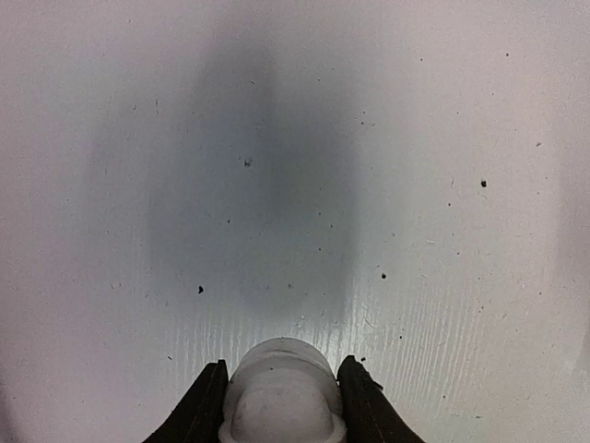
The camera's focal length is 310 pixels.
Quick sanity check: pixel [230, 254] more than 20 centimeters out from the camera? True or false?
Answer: False
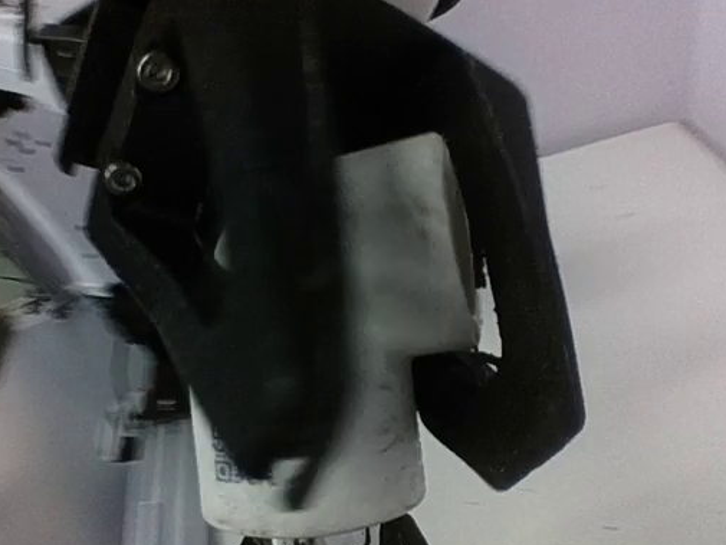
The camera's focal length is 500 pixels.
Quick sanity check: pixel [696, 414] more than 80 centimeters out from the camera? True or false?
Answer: False
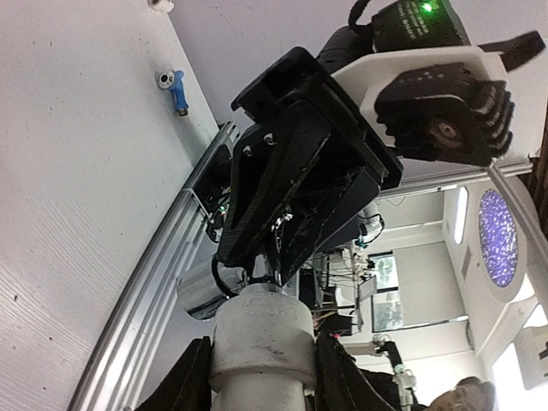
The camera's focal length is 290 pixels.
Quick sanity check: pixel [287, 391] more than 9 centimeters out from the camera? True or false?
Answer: False
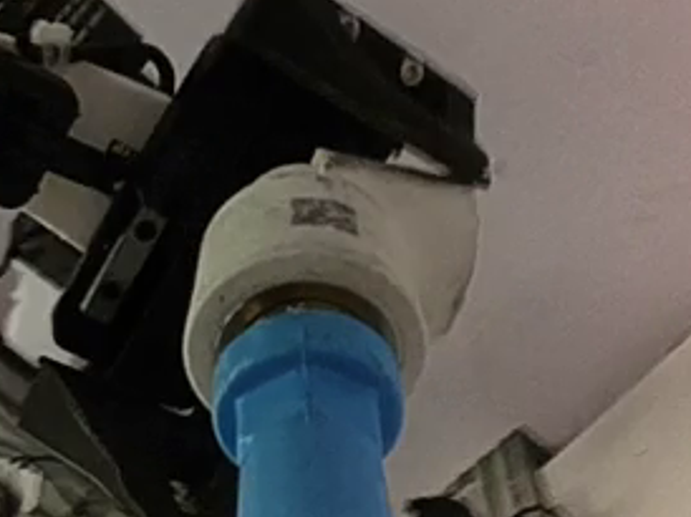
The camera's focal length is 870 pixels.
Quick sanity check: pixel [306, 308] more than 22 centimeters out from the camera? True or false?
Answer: False
